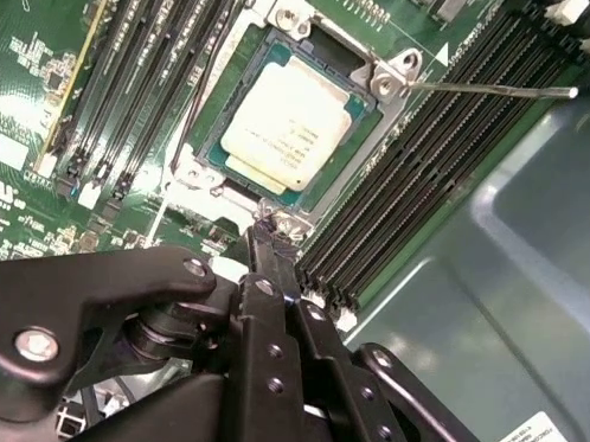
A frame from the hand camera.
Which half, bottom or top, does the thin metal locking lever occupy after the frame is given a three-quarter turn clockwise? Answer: top
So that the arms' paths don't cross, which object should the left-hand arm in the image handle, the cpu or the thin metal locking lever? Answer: the cpu
